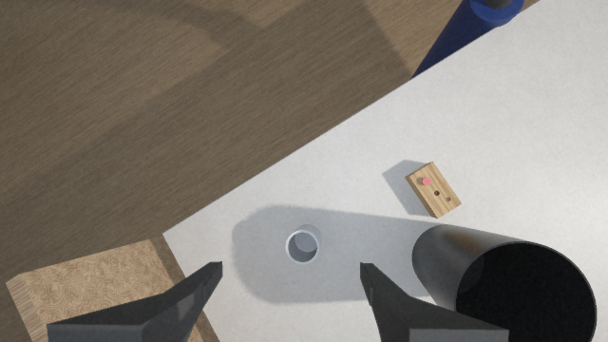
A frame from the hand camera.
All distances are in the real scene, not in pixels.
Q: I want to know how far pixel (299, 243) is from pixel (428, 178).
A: approx. 0.244 meters
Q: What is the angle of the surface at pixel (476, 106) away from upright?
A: approx. 90 deg
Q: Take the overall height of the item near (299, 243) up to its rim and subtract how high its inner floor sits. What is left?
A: approx. 0.075 meters
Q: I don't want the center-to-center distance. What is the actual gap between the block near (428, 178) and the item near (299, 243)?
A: approx. 0.176 meters
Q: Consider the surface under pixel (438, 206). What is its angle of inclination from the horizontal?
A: approx. 1 deg
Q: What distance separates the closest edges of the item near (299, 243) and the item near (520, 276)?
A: approx. 0.152 meters
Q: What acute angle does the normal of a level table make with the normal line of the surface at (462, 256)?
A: approx. 89 deg
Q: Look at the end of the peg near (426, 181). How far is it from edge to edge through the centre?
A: approx. 0.013 meters
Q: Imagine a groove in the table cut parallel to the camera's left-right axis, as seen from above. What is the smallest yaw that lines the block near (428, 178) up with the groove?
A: approx. 58 deg
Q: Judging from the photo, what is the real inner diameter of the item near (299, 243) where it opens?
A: approx. 0.045 meters
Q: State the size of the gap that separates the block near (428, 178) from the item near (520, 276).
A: approx. 0.015 meters
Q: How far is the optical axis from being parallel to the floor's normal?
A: approx. 7 deg
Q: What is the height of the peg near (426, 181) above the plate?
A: approx. 0.007 meters
